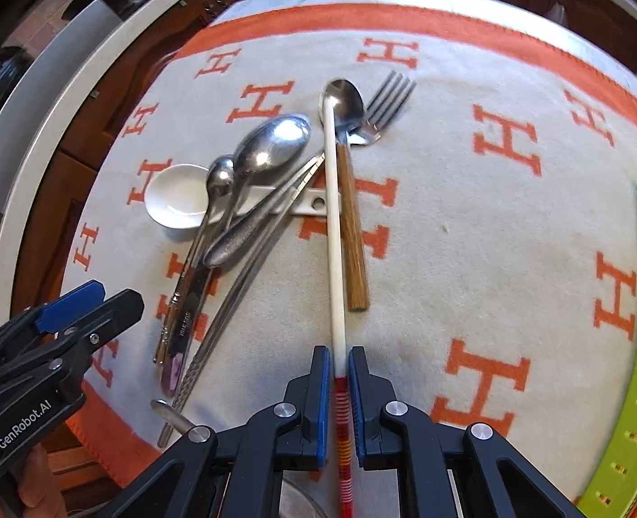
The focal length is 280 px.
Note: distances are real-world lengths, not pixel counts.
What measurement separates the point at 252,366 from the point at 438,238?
0.368 ft

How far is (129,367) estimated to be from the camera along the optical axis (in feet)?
0.51

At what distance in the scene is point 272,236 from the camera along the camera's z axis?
143mm

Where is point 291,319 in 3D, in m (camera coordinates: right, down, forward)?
(-0.013, 0.029, 0.132)

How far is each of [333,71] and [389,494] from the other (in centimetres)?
26.6

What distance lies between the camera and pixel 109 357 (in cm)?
16.4

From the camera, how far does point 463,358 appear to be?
10.7cm

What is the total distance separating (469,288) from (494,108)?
0.12m

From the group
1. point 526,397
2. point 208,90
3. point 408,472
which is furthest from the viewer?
point 208,90

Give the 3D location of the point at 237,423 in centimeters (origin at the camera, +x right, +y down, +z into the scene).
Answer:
(-4.6, 8.7, 12.6)

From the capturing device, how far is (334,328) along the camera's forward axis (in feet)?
0.40

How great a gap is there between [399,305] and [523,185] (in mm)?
98

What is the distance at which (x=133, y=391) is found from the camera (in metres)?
0.15

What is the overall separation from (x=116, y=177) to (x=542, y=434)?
383 millimetres

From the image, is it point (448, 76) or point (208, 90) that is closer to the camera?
point (448, 76)

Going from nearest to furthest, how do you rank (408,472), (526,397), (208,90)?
(408,472)
(526,397)
(208,90)

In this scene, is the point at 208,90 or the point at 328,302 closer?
the point at 328,302

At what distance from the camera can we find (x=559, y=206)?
108mm

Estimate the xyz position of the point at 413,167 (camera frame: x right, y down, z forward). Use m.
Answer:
(0.049, -0.049, 0.135)

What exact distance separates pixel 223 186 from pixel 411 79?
14.0 centimetres

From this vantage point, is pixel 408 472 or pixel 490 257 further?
pixel 490 257

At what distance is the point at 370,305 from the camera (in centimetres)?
12.4

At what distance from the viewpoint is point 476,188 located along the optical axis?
12.3cm
